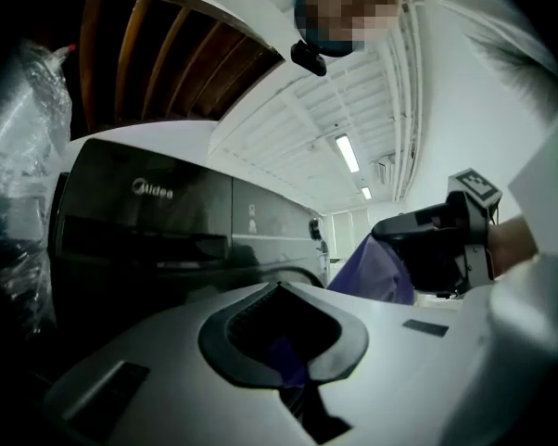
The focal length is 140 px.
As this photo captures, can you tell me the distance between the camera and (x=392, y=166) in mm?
2499

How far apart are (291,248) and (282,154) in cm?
278.4

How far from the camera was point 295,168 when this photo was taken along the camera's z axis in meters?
3.18

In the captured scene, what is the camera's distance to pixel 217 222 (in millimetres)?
177

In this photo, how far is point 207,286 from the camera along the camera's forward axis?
151 mm

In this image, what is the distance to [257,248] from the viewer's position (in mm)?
220

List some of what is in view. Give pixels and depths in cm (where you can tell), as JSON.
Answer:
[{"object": "machine", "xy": [168, 232], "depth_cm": 13.1}, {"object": "cloth", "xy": [375, 271]}]

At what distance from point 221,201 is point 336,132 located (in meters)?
2.44

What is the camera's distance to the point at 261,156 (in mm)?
2705

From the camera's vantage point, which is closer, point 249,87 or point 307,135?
point 249,87

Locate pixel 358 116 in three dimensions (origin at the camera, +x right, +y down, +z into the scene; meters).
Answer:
(1.225, -1.614, 1.651)

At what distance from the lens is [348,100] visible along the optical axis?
1410 millimetres

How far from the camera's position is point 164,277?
0.390 feet

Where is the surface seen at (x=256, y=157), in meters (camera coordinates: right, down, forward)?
(-0.474, -1.380, 2.736)

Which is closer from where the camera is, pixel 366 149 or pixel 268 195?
pixel 268 195

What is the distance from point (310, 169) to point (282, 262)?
3.34m

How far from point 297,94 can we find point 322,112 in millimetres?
487

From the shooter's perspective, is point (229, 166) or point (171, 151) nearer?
point (171, 151)
